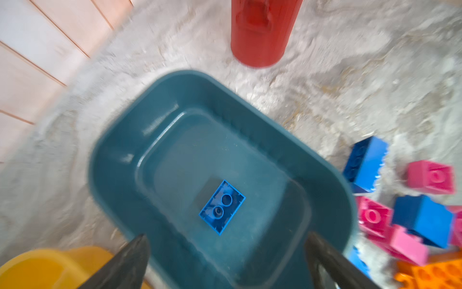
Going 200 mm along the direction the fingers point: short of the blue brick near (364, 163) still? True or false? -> False
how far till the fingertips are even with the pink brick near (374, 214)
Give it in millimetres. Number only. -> 71
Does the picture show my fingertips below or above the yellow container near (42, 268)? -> Above
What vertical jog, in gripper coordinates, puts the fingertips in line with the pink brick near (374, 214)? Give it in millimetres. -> 57 down
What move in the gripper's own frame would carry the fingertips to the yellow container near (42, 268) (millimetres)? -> 181 left, 82 down and 34 forward
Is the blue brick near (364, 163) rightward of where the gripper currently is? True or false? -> True
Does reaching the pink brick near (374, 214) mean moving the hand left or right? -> right
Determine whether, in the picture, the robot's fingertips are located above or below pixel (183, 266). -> Above
